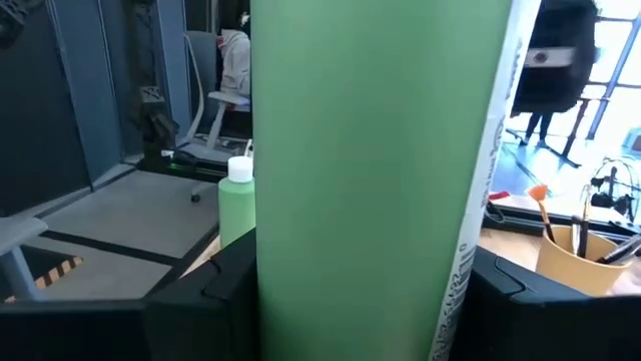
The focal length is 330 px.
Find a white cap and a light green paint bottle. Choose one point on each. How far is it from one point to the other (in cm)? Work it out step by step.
White cap: at (238, 163), depth ≈ 36.3 cm
Light green paint bottle: at (236, 195), depth ≈ 35.7 cm
Offset in the image plane ≈ 3.4 cm
Depth offset = 36.3 − 35.7 = 0.6 cm
Straight-line distance = √(offset in the image plane² + depth offset²) = √(3.4² + 0.6²) = 3.5 cm
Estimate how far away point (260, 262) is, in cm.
6.9
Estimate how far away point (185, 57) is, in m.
2.916
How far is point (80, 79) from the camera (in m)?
1.971
